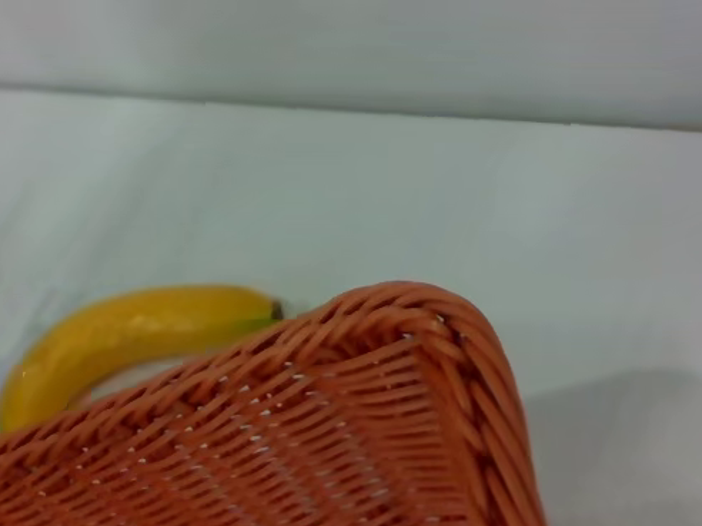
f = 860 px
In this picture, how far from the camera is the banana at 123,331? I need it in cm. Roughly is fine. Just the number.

46

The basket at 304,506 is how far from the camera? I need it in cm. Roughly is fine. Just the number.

33

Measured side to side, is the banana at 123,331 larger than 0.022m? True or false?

true

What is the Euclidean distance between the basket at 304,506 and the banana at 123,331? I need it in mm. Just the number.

171

